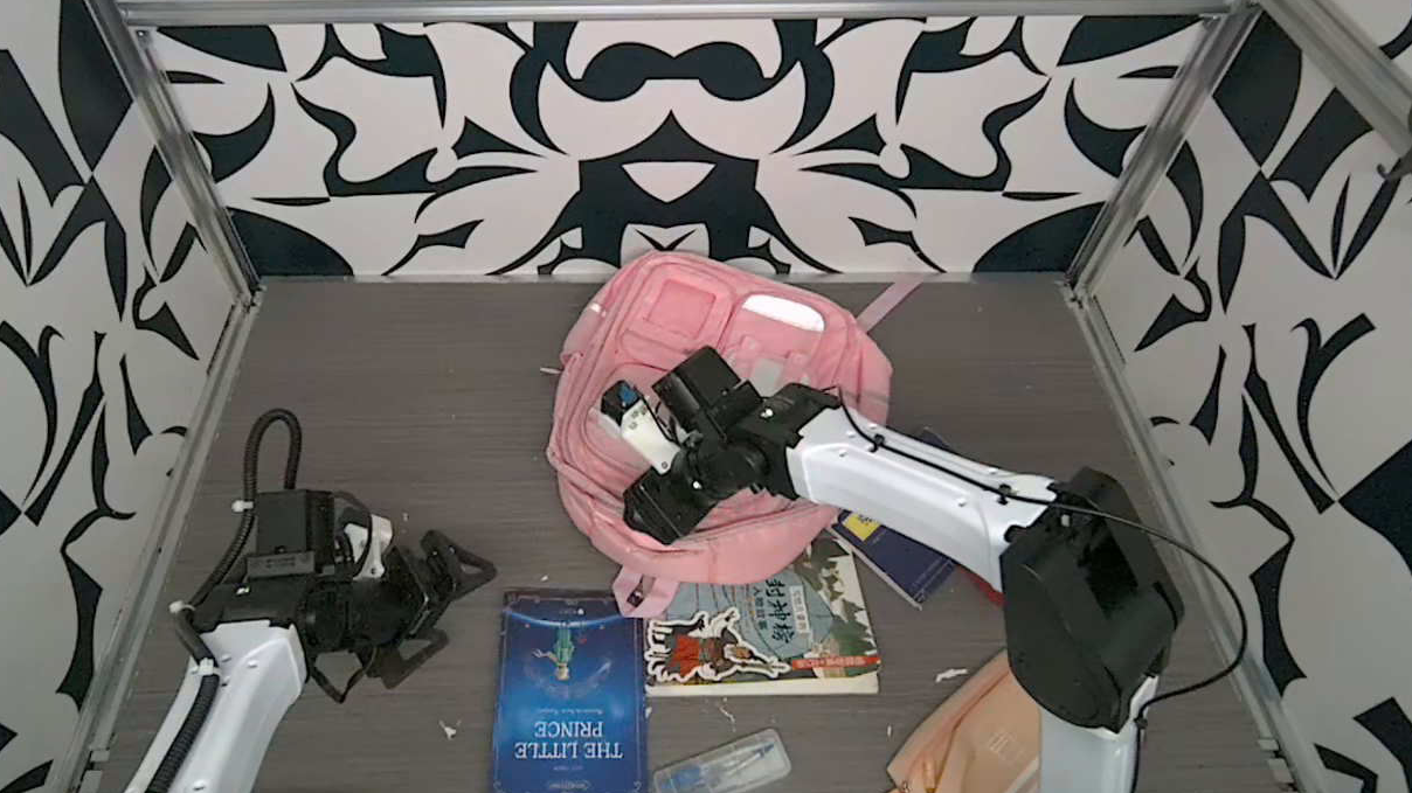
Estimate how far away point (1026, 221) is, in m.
1.23
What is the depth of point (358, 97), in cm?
107.0
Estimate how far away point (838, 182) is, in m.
1.18
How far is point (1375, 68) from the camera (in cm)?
78.7
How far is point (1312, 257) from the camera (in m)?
0.88
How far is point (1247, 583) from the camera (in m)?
0.96
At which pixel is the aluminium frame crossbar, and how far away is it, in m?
(131, 2), 0.950 m
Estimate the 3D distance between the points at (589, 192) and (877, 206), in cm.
39.0
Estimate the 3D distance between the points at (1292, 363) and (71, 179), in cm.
126.9
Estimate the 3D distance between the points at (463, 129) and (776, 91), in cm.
38.9
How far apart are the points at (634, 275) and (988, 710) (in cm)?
65.0
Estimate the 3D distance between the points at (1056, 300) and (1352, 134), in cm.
44.9
